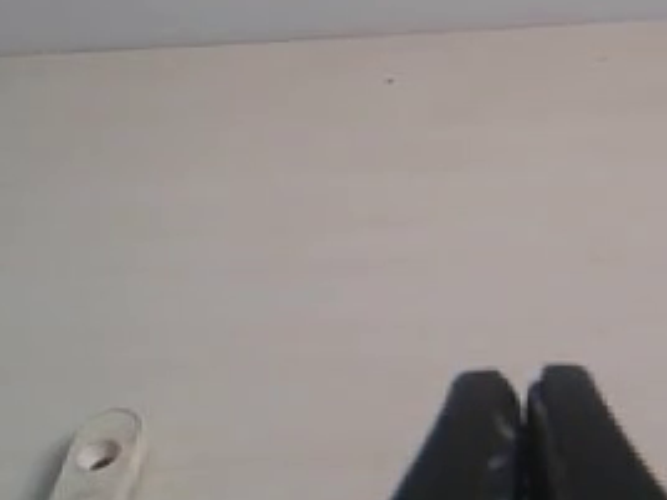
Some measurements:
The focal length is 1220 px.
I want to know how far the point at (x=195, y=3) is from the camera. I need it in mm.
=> roughly 721 millimeters
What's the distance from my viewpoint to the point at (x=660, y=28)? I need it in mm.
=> roughly 656 millimeters
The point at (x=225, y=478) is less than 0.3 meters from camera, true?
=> no
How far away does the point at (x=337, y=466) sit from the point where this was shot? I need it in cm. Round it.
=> roughly 42 centimeters
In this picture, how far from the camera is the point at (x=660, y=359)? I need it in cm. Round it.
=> roughly 43 centimeters
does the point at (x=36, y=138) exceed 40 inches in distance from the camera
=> no
